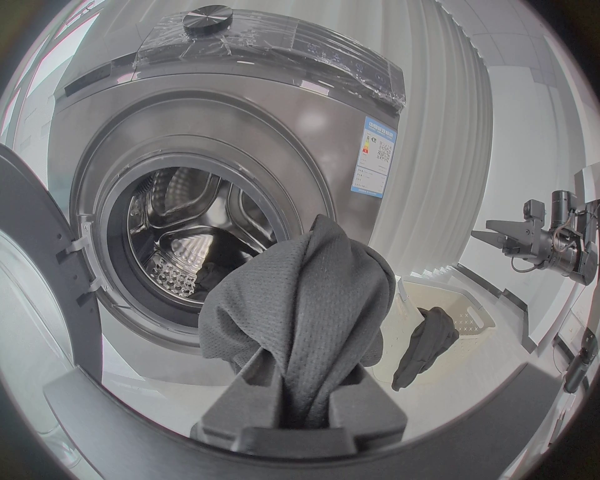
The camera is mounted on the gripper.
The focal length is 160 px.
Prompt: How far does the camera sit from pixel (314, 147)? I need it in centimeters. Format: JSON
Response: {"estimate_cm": 18.4}

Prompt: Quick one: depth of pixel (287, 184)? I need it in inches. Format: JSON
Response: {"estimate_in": 8.0}

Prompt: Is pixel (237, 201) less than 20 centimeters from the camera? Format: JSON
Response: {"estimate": false}

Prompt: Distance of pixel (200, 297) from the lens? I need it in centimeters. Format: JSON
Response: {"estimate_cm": 34.9}

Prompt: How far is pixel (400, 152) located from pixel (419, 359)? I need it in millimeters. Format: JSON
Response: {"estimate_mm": 878}

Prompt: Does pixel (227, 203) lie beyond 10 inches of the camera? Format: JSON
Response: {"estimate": true}

